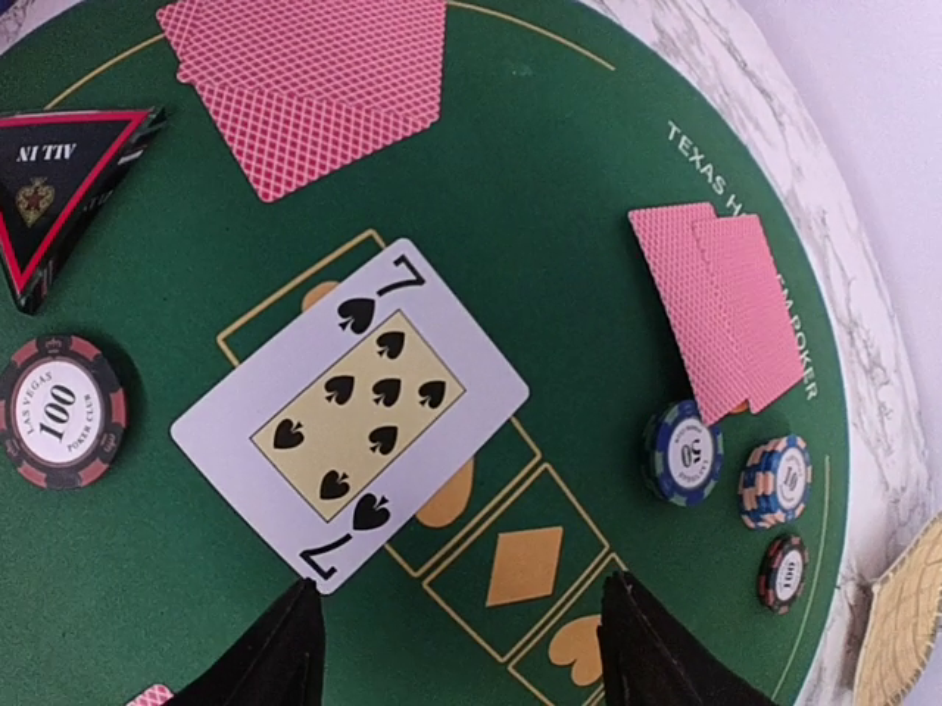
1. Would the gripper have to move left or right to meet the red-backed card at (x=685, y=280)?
Compared with the jaws, the red-backed card at (x=685, y=280) is off to the right.
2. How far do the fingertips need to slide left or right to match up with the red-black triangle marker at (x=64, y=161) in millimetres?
Lining my fingers up with the red-black triangle marker at (x=64, y=161) takes a sideways move of 108 millimeters left.
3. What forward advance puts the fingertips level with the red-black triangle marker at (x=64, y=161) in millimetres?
The approach depth from the fingertips to the red-black triangle marker at (x=64, y=161) is about 54 millimeters.
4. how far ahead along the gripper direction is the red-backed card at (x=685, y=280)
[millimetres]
To be level with the red-backed card at (x=685, y=280), the gripper must still advance 120 millimeters.
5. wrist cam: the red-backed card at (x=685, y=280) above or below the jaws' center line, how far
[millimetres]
To line the gripper up with the red-backed card at (x=685, y=280) in its own frame, it must move 30 millimeters up.
